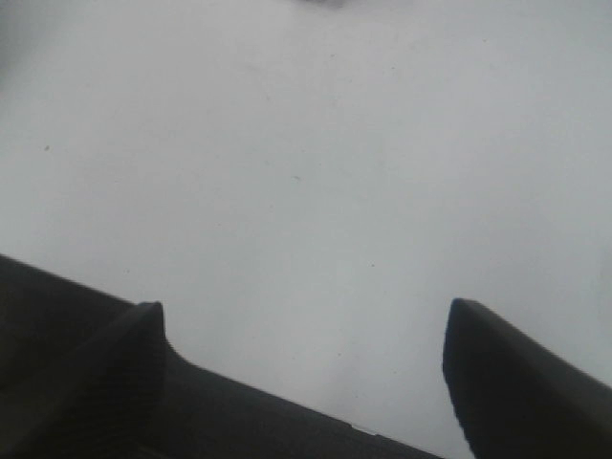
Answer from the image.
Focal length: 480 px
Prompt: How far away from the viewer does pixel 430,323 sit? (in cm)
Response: About 36.5 cm.

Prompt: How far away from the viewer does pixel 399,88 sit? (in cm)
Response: About 44.0 cm.

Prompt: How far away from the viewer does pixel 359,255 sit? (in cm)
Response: About 38.0 cm.

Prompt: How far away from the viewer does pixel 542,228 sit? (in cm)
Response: About 40.3 cm.

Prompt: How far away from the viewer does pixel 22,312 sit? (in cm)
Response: About 34.6 cm.

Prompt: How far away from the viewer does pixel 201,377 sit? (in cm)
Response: About 33.9 cm.

